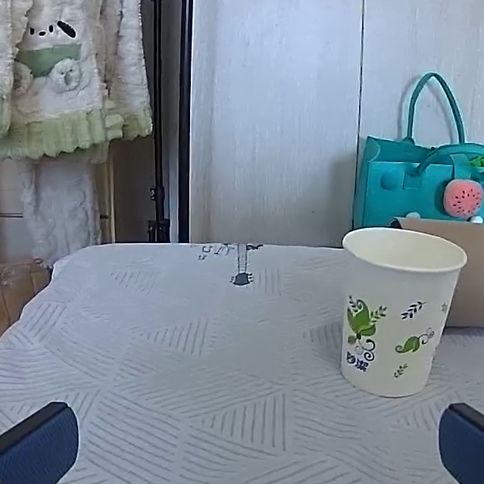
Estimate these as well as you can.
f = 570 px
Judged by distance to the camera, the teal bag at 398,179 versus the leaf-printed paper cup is farther.
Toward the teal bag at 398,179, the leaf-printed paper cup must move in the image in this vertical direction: up.
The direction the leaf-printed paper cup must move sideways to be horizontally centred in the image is left.
